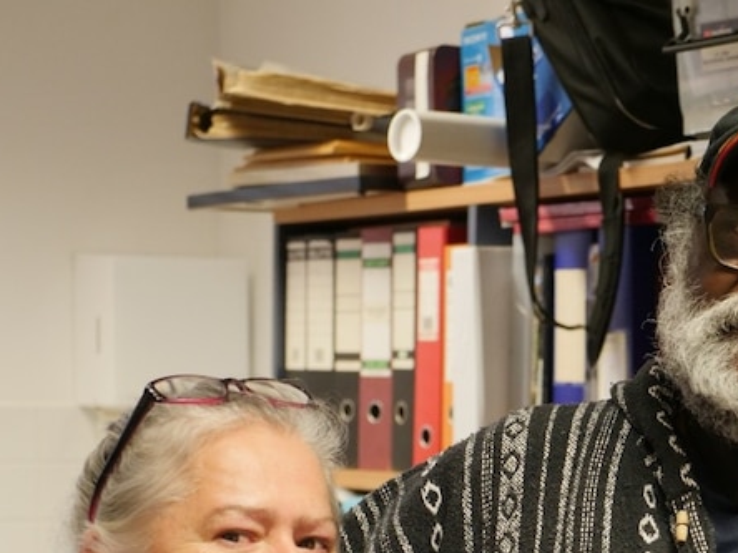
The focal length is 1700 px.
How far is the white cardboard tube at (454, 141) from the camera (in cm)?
266.2
